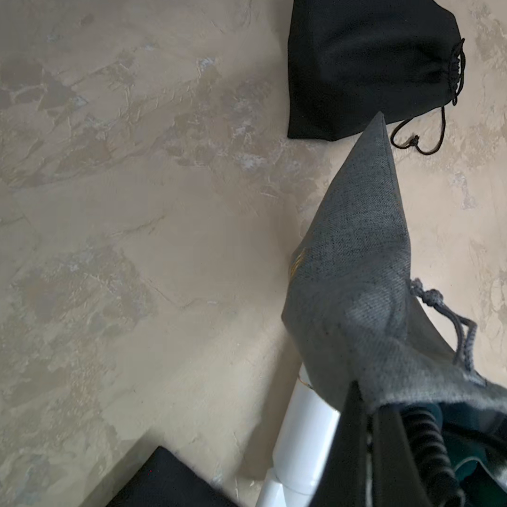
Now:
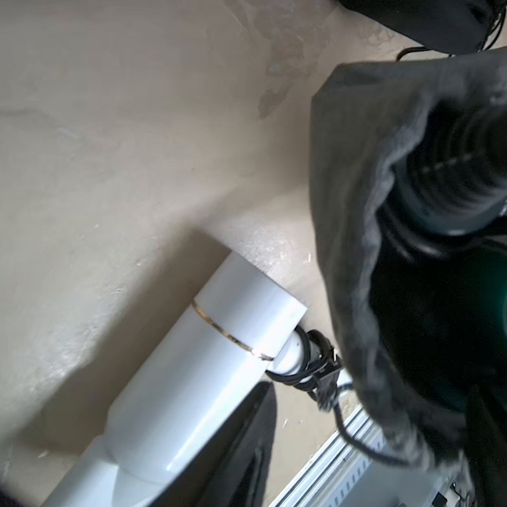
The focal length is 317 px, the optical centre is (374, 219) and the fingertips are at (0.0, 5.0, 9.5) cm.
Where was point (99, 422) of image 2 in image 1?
[269, 460]
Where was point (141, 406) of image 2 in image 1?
[284, 446]
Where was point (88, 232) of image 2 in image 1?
[235, 349]
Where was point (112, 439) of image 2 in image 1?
[277, 469]
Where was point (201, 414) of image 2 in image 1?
[318, 446]
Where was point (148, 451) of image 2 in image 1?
[295, 473]
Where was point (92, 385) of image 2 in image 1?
[264, 438]
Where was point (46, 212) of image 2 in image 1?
[214, 346]
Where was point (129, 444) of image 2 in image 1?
[285, 471]
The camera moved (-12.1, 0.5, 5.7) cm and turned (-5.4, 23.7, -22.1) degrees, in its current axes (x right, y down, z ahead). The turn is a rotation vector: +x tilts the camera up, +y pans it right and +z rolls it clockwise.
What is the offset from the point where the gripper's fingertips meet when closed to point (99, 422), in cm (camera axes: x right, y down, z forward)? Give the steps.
In image 1: (269, 460)
Lens distortion: small, but non-square pixels can throw off triangulation
Depth by eye ≈ 19.8 cm
Right of the camera ≈ -17.1 cm
Down from the camera ≈ 12.0 cm
Offset = (right, down, depth) - fingertips = (-17.1, 12.0, 19.8) - (0.0, 5.0, 9.5) = (-17.1, 7.0, 10.3) cm
If I closed now, would that point be between the fingertips? no
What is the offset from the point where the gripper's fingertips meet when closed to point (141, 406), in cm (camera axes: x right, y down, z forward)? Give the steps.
In image 1: (284, 446)
Lens distortion: small, but non-square pixels can throw off triangulation
Depth by eye ≈ 17.3 cm
Right of the camera ≈ -12.7 cm
Down from the camera ≈ 9.6 cm
Offset = (right, down, depth) - fingertips = (-12.7, 9.6, 17.3) - (0.0, 5.0, 9.5) = (-12.7, 4.6, 7.8) cm
If I closed now, would that point be between the fingertips? no
